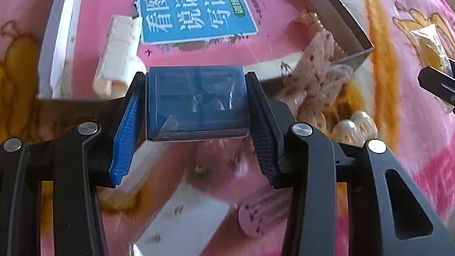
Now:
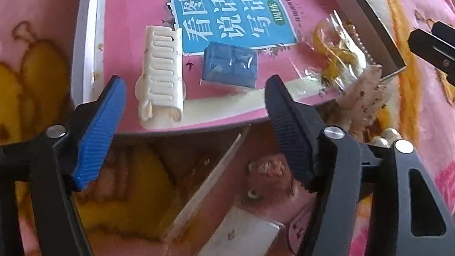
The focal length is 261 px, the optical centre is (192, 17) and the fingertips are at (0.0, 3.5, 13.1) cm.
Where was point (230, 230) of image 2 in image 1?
[178, 205]
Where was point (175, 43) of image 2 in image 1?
[133, 29]
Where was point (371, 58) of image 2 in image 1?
[335, 42]
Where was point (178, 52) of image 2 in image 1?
[135, 37]
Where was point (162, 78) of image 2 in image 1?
[116, 56]
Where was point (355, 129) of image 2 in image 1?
[313, 107]
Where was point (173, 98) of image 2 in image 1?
[122, 73]
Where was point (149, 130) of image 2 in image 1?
[100, 99]
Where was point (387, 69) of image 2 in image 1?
[351, 51]
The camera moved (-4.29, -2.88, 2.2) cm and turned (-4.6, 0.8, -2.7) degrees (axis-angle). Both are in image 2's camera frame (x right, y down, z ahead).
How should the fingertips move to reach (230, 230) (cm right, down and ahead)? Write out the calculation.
Same point in image 1: (178, 205)
Lens distortion: too large to triangulate
Estimated depth ≈ 12.9 cm
Right of the camera ≈ 2.5 cm
Down from the camera ≈ 14.2 cm
From the fingertips = (right, down, depth) − fingertips = (2.5, 14.2, 12.9) − (0.0, 3.5, 13.1) = (2.5, 10.7, -0.2) cm
If I closed now, would that point be between the fingertips? no
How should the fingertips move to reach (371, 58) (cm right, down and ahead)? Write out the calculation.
Same point in image 1: (335, 42)
Lens distortion: too large to triangulate
Estimated depth ≈ 22.7 cm
Right of the camera ≈ 19.0 cm
Down from the camera ≈ 4.4 cm
From the fingertips = (right, down, depth) − fingertips = (19.0, 4.4, 22.7) − (0.0, 3.5, 13.1) = (19.0, 0.9, 9.6) cm
If I closed now, would that point be between the fingertips? no
